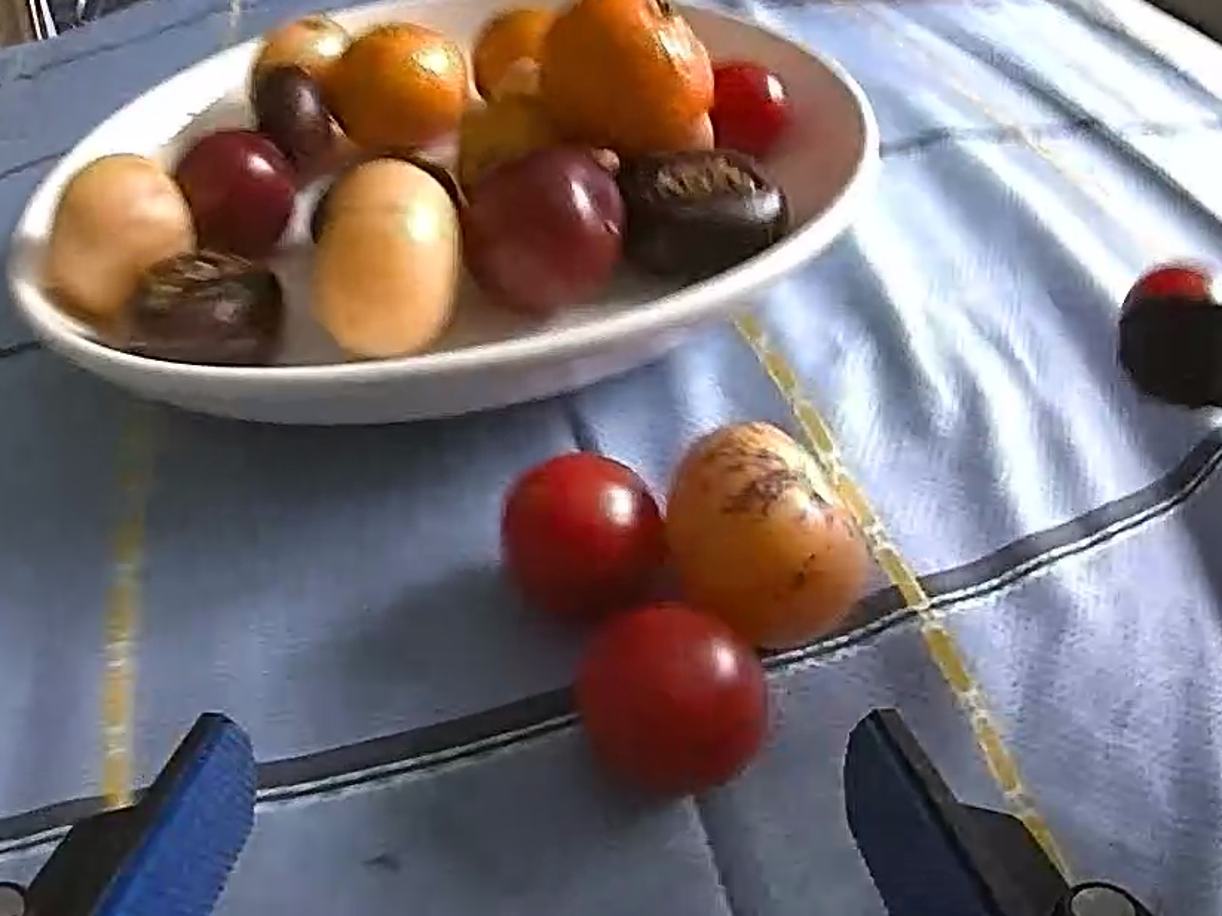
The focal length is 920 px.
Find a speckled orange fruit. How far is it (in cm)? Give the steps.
Position in the image: (765, 530)
Endpoints: (690, 447), (821, 633)
Span in pixels = sqrt((821 - 690)^2 + (633 - 447)^2) = 228 px
Physical span: about 3.9 cm
Distance = focal length * physical span / span in pixels = 920 * 3.9 / 228 = 15.7 cm
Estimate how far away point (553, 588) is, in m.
0.159
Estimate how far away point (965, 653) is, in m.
0.158
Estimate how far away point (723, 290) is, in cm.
17.4
